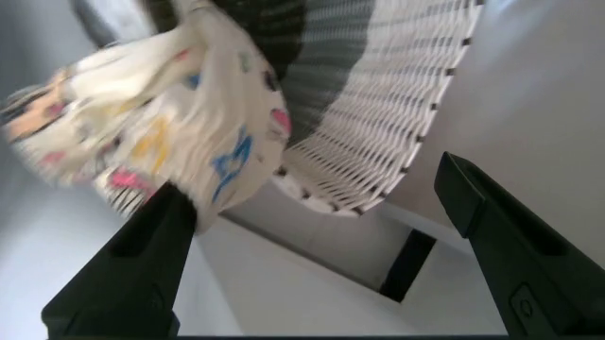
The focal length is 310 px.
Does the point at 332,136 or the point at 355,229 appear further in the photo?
the point at 355,229

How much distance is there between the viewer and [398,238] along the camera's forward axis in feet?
3.371

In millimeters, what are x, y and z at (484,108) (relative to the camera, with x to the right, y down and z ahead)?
(517, -171, 840)

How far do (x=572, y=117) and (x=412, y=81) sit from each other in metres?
0.649

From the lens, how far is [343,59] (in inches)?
16.87

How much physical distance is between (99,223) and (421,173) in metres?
0.799

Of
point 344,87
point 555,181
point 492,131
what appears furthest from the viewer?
point 492,131

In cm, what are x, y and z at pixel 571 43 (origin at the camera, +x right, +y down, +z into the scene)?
(70.0, -32.2, 76.7)

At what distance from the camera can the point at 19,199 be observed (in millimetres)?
507

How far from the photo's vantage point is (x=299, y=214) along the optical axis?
81.2cm

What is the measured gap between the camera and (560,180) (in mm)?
675

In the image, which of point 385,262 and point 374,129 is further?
point 385,262

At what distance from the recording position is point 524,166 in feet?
2.391

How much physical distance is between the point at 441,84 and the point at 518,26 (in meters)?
0.831

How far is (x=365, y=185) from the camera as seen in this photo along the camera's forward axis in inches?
12.20

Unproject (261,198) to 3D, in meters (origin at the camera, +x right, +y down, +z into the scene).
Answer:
(-0.089, 0.070, 0.747)

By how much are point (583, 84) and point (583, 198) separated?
0.943 ft

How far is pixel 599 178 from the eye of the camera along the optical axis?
2.083 ft

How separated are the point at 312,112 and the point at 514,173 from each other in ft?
1.972

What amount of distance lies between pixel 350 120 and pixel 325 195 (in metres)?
0.132

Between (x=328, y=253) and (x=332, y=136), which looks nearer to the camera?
(x=332, y=136)

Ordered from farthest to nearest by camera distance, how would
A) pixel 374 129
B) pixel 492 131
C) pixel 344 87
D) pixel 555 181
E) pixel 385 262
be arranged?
pixel 385 262 > pixel 492 131 > pixel 555 181 > pixel 344 87 > pixel 374 129

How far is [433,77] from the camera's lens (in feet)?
0.996
